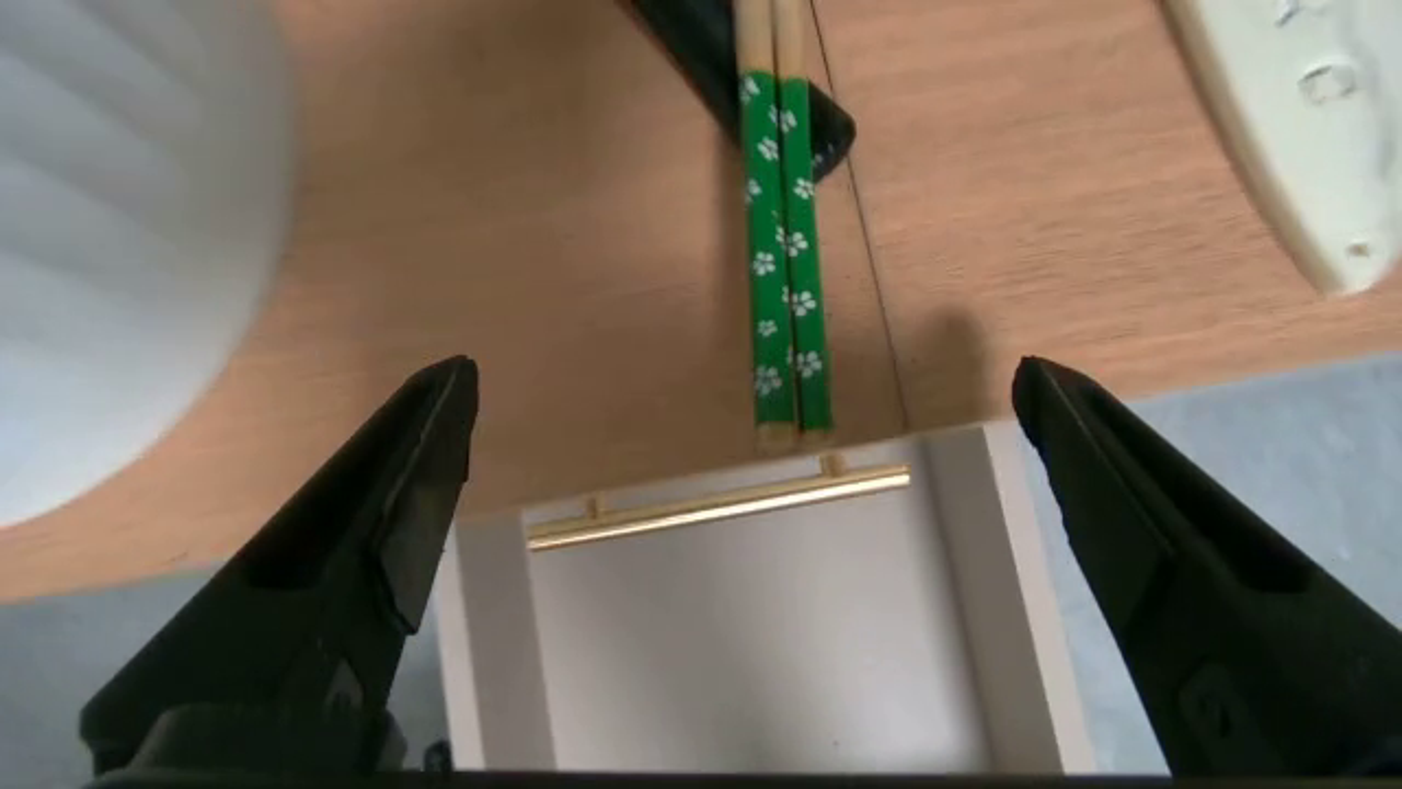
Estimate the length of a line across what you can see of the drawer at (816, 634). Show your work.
Actual size ~ 34.5 cm
Edge pixels: (447, 696), (1052, 595)
Apparent size = sqrt((1052 - 447)**2 + (696 - 595)**2) = 613 px
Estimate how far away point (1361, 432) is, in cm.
81.1
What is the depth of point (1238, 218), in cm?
14.7
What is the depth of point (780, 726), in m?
0.53
